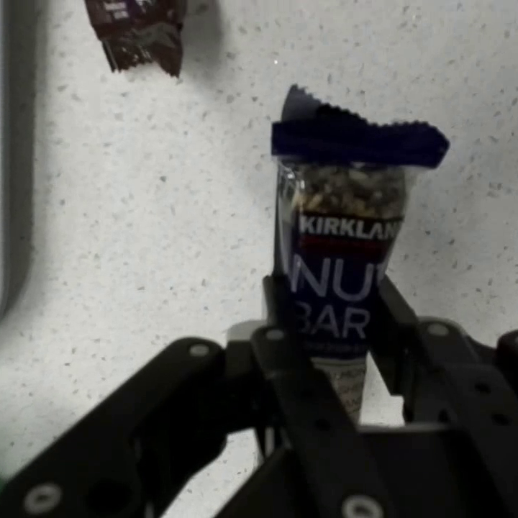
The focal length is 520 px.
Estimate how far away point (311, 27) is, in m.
0.189
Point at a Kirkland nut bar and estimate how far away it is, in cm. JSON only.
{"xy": [135, 24], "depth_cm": 16.4}
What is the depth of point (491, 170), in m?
0.219
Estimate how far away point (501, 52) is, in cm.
19.9
